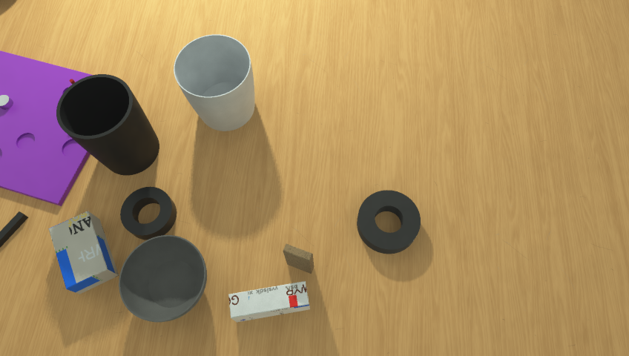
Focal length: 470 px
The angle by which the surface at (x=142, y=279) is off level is 46 deg.
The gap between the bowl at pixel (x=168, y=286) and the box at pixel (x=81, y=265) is 2 centimetres.
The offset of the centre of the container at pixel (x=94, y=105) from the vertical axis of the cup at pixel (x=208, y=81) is 13 centimetres.
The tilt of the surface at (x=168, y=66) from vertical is 90 deg.
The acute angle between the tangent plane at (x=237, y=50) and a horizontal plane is 88 deg.
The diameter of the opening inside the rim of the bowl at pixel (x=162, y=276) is 9 centimetres.
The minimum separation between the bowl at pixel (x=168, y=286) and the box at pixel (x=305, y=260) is 8 centimetres.
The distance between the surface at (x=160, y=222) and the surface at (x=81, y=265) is 9 centimetres.
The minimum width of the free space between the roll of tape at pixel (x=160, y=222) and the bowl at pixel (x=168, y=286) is 2 centimetres.
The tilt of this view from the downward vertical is 24 deg.
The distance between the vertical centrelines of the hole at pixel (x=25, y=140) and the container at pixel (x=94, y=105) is 13 centimetres.
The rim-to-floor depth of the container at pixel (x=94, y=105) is 10 centimetres.
